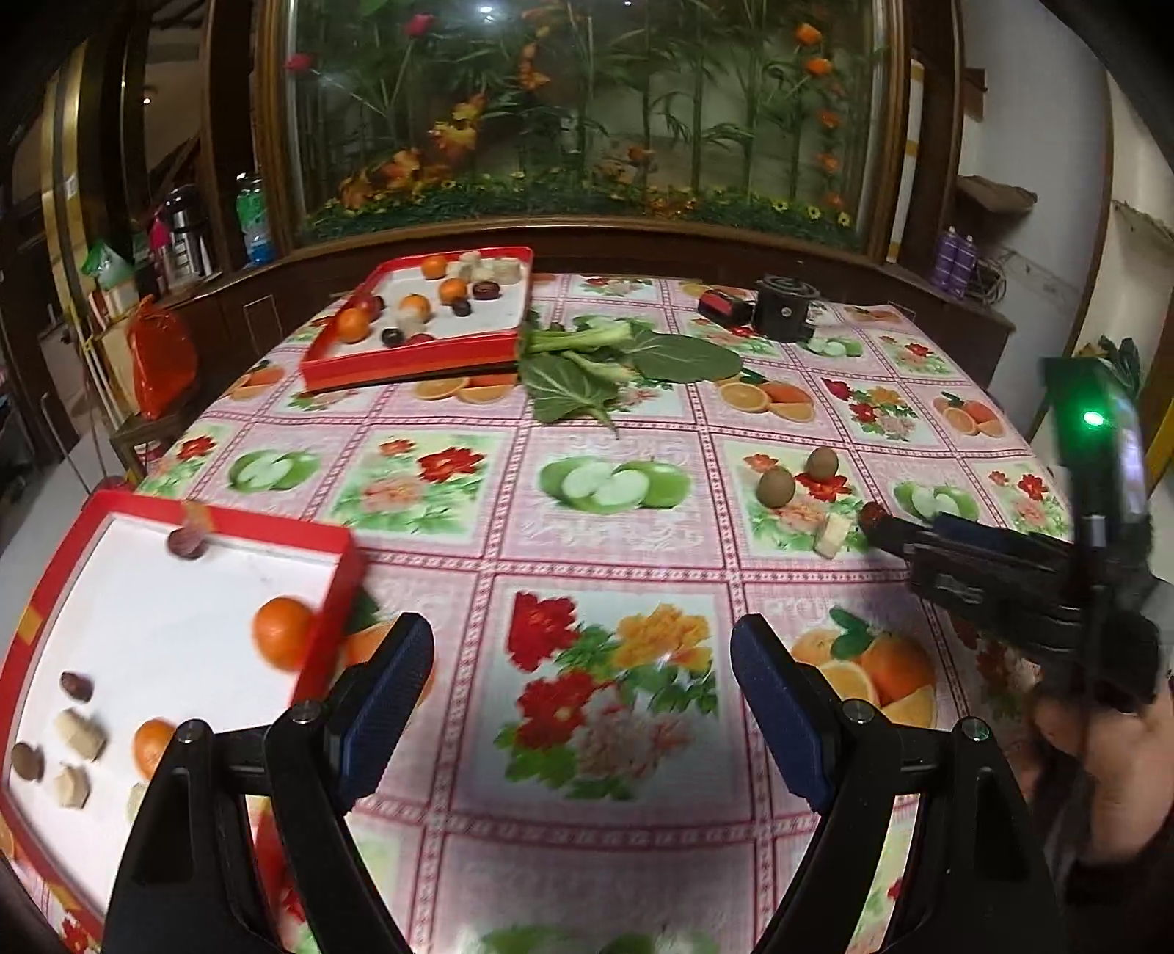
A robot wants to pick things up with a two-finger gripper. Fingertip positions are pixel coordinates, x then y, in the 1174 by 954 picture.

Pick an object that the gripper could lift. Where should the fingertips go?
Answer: [[788, 456], [850, 488]]

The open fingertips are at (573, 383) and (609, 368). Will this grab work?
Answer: Yes

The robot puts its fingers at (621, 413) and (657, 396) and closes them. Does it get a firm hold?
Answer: No

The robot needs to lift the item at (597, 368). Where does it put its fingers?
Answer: [[579, 400], [646, 379]]

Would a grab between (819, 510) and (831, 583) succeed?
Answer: Yes

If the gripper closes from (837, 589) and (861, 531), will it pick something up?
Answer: No

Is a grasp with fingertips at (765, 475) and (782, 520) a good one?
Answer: Yes

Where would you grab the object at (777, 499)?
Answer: [[761, 463], [788, 534]]

